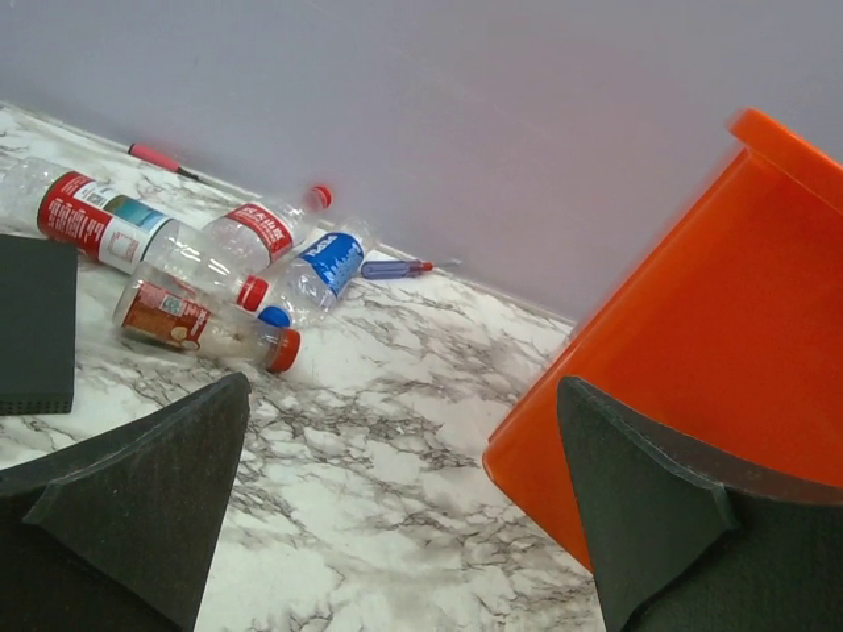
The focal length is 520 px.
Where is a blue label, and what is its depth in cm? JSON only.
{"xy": [335, 257], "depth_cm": 57.9}
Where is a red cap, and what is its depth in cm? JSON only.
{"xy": [287, 342], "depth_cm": 46.4}
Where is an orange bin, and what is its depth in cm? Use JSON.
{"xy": [718, 341], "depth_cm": 36.5}
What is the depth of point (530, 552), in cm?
48.1
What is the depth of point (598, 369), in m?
0.42
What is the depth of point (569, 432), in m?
0.14
